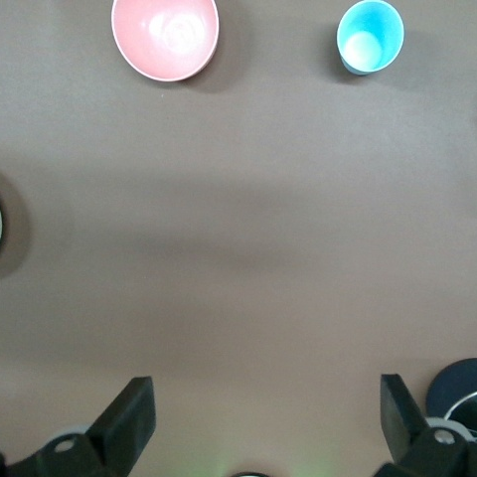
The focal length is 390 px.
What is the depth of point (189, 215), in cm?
58.2
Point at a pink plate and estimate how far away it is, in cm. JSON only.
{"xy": [165, 37], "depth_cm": 51.5}
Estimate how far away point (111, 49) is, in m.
0.532
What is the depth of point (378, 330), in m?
0.608
